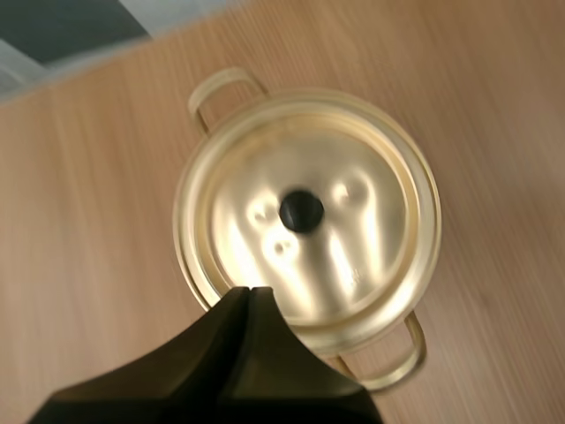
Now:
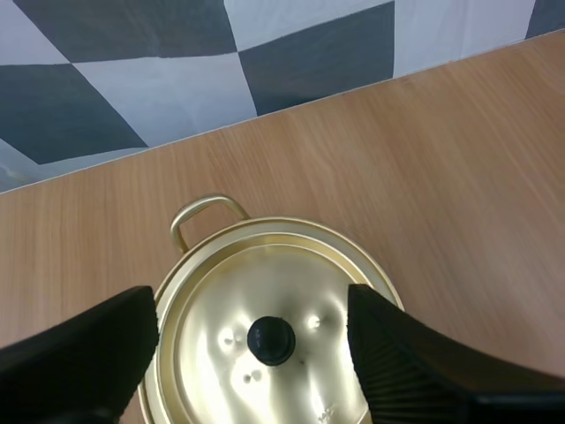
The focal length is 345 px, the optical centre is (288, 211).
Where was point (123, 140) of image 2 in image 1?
[123, 30]
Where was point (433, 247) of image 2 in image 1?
[463, 123]
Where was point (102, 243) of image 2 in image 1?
[123, 139]
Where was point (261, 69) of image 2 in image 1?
out of view
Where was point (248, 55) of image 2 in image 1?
out of view
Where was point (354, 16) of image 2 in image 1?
out of view
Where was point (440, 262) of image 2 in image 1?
[470, 138]
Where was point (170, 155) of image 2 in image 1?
[178, 41]
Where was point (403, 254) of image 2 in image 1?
[430, 132]
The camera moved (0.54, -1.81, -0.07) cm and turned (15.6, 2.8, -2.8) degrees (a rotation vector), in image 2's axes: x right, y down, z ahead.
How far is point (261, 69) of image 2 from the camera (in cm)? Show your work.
Match in image 1: out of view, so can't triangulate
Depth ≈ 33.8 cm
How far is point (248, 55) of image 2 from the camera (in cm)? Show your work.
Match in image 1: out of view, so can't triangulate
Depth ≈ 32.2 cm
